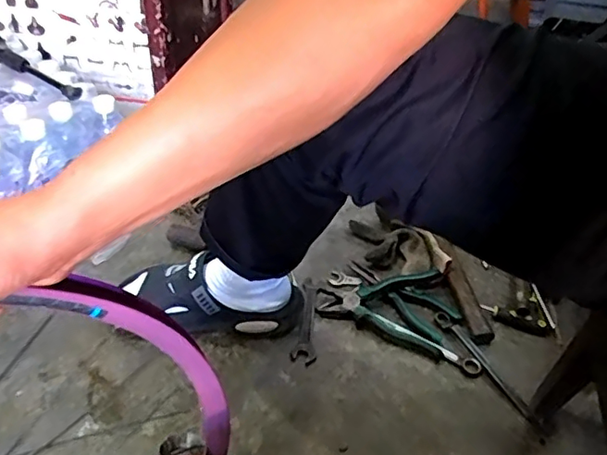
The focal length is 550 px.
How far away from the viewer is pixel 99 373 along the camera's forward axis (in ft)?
2.42

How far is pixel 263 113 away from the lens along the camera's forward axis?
1.009 ft

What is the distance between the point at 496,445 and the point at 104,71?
91.6 cm

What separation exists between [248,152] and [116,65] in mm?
830

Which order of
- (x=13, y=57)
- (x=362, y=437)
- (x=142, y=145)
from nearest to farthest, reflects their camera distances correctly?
(x=142, y=145)
(x=362, y=437)
(x=13, y=57)

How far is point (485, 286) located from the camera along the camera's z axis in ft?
2.90

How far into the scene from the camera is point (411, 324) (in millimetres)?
810

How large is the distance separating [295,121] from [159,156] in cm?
8.0

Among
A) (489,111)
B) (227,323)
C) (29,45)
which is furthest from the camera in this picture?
(29,45)

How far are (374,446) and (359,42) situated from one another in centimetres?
51.9

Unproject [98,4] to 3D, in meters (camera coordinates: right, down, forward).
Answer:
(-0.367, -0.400, 0.968)

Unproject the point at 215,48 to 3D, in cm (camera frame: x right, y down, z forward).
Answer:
(-5.1, -10.3, 31.3)

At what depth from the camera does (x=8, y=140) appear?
0.77m

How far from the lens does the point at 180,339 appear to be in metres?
0.39

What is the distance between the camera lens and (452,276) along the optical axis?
0.86 m

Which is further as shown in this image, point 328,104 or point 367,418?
point 367,418

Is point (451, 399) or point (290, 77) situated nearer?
point (290, 77)

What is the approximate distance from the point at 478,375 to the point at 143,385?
447 millimetres

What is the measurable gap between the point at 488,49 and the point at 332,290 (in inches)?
21.44

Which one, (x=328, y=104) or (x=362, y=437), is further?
(x=362, y=437)

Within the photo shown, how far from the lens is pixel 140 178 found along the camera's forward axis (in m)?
0.31

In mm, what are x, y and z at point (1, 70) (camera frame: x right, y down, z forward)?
(-509, -264, 915)

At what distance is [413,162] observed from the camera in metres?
0.39
